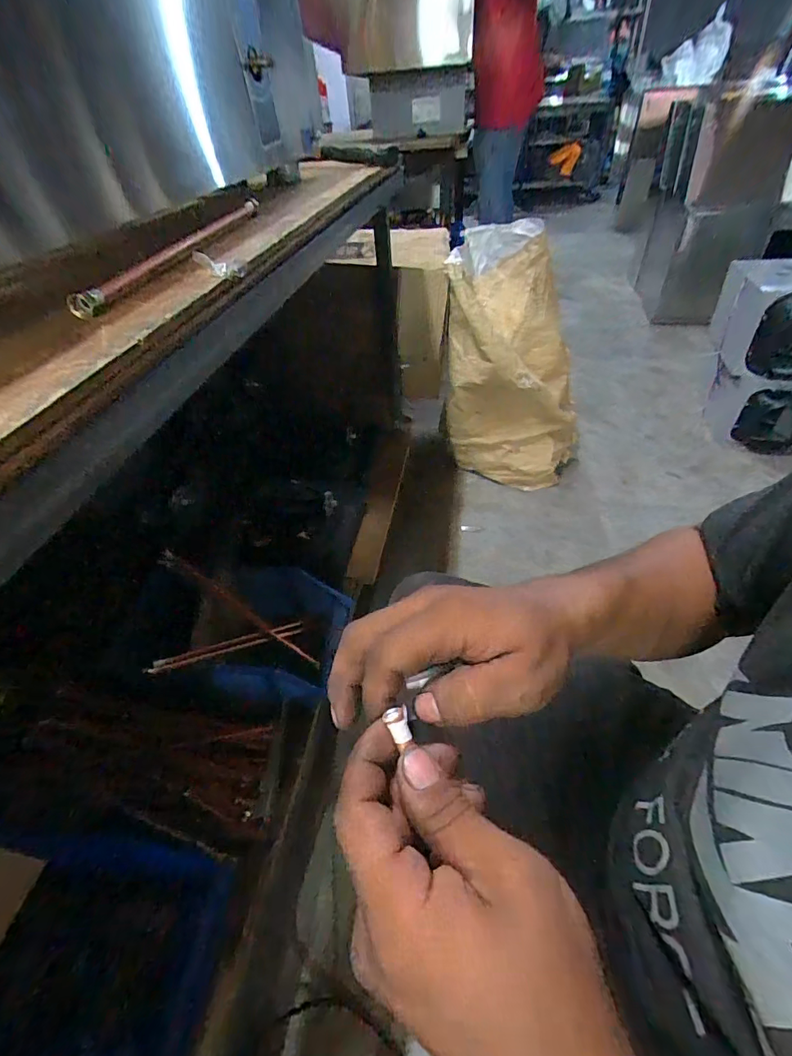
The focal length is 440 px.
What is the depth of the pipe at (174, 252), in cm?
36.8
